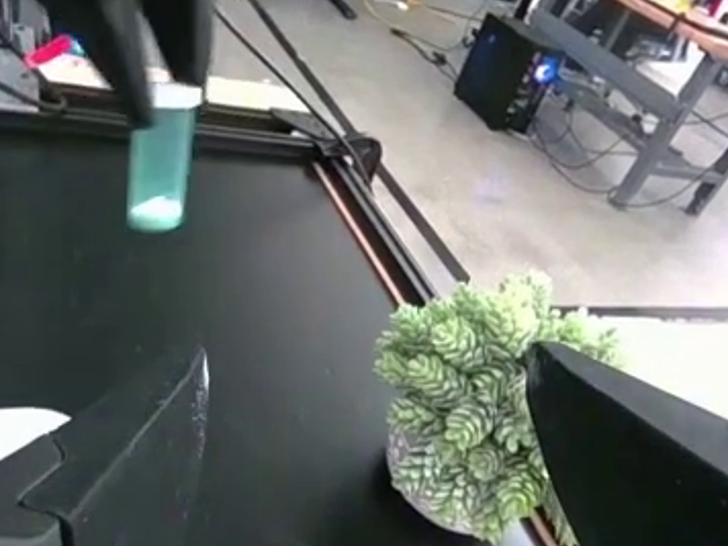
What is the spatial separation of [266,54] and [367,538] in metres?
3.146

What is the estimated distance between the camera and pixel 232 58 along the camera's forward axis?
3.040 meters

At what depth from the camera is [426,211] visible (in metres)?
2.479

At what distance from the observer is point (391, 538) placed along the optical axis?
1.209 feet

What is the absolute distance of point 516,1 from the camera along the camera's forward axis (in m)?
4.907

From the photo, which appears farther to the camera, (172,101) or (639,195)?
(639,195)

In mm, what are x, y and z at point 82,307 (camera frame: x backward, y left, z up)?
(-422, 182, -22)

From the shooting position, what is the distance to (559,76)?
3.496 metres

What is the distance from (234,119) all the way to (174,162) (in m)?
0.426

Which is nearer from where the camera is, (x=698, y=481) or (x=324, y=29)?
(x=698, y=481)

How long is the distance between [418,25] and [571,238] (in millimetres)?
2417

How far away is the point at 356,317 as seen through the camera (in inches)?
20.22

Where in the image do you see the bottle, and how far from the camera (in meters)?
[156,160], 0.274 meters

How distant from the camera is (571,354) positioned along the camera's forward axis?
0.338 ft

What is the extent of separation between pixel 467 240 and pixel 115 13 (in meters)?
2.221

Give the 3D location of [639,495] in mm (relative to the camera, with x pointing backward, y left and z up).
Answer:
(-80, -32, -26)

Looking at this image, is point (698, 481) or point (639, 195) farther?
point (639, 195)

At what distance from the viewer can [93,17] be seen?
235 millimetres
